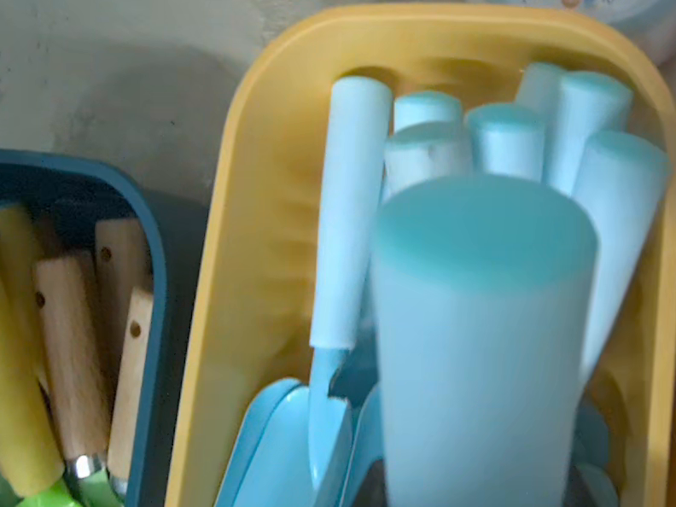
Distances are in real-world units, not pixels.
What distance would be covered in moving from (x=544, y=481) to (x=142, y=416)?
0.669ft

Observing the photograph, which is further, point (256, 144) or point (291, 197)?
point (291, 197)

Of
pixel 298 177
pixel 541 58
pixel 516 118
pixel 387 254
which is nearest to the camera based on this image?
pixel 387 254

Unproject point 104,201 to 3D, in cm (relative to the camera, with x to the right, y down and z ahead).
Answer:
(-11.0, -2.7, 31.6)

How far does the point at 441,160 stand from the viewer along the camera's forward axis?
15.6 cm

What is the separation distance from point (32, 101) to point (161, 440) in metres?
0.224

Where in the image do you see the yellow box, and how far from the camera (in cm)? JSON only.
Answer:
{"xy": [226, 220], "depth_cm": 23.0}

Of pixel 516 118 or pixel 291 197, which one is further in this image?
pixel 291 197

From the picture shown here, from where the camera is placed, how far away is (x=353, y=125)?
0.777 ft

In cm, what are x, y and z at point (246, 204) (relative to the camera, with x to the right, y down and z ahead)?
(-3.3, -1.9, 23.7)

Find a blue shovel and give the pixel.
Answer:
(483, 344)

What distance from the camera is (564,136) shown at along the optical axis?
0.548 ft

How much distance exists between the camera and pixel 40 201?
1.048 feet

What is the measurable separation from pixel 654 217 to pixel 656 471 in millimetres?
68

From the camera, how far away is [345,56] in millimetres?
231

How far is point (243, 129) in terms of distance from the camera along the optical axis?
0.229 m

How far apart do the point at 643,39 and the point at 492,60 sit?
0.187 feet

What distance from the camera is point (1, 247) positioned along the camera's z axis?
279 millimetres

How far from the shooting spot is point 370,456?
0.691 feet
